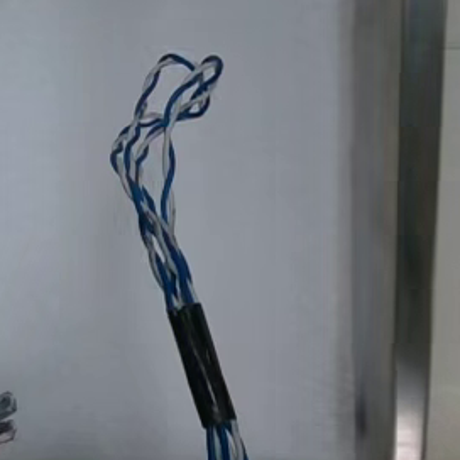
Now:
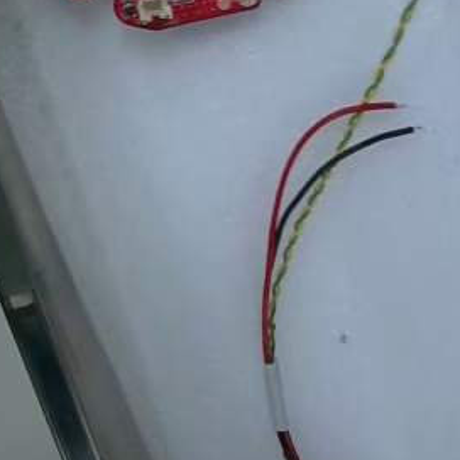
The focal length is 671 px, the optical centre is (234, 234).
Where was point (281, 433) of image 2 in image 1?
out of view
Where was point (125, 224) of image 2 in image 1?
out of view
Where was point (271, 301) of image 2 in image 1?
out of view
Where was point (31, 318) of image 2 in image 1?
out of view
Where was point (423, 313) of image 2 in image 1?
out of view
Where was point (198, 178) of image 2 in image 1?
out of view
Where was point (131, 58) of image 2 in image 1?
out of view
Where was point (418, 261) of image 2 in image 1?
out of view
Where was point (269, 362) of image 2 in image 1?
out of view
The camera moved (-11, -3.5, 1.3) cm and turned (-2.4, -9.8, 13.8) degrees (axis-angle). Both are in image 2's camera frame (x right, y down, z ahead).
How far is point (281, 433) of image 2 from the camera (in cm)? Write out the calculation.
In image 1: out of view, so can't triangulate
Depth by eye ≈ 22.2 cm
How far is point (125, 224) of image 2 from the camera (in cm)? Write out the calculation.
In image 1: out of view, so can't triangulate
Depth by eye ≈ 20.8 cm
